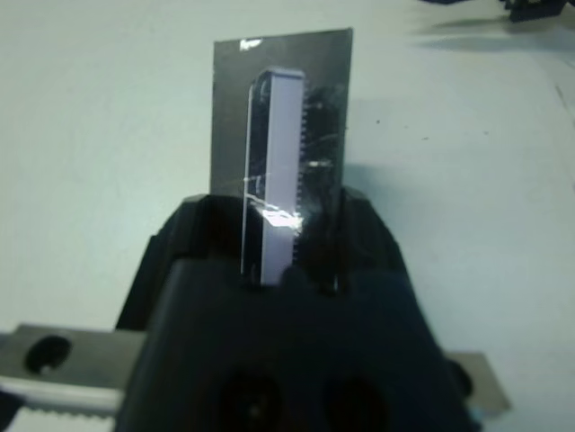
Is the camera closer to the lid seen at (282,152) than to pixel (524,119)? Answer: yes
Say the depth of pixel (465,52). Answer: 18.7 cm
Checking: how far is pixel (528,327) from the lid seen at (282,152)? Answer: 14.6 cm
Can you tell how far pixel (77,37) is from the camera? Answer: 28.0 cm
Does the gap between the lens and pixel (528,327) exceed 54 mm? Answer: yes
